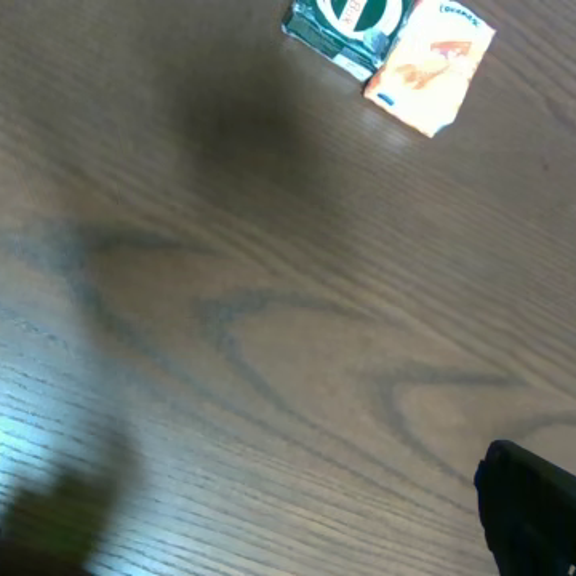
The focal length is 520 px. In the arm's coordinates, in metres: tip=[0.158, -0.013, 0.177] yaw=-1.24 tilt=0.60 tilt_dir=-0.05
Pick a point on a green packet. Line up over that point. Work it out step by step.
Green packet: at (344, 26)
Going straight down, the gripper lands at: (132, 384)
Error right in the picture ≈ 0.109 m
Error up in the picture ≈ 0.200 m
Picture right, in the arm's axes = (cos(yaw), sin(yaw)) = (cos(-1.24), sin(-1.24)) = (0.325, -0.946)
Picture up, in the arm's axes = (-sin(yaw), cos(yaw)) = (0.946, 0.325)
Move = error right × picture right + error up × picture up = 0.109 × (0.325, -0.946) + 0.200 × (0.946, 0.325) = (0.225, -0.038) m
Target = tip + move = (0.158, -0.013) + (0.225, -0.038) = (0.383, -0.051) m
Distance to move = √(0.225² + (-0.038)²) = 0.228 m
Lined up before moving (within 0.02 m)? 0.228 ≥ 0.02, so no
